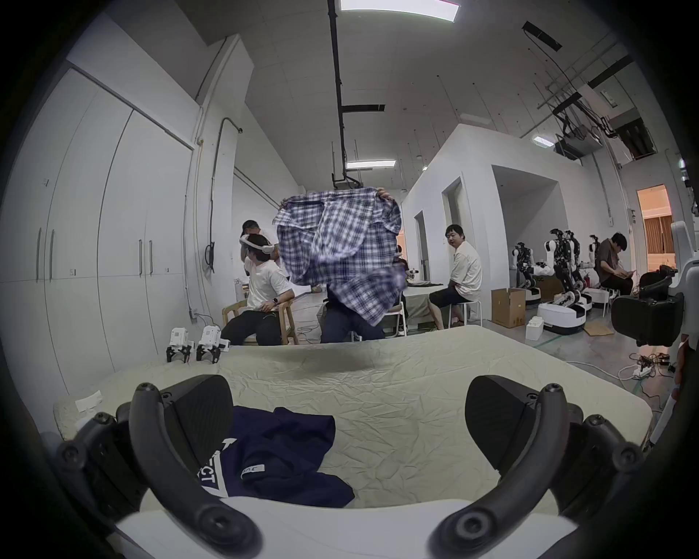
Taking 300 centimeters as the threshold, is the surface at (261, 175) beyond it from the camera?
yes
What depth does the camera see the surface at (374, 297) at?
78 centimeters
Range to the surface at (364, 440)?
39 centimeters
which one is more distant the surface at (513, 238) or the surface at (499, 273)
the surface at (513, 238)
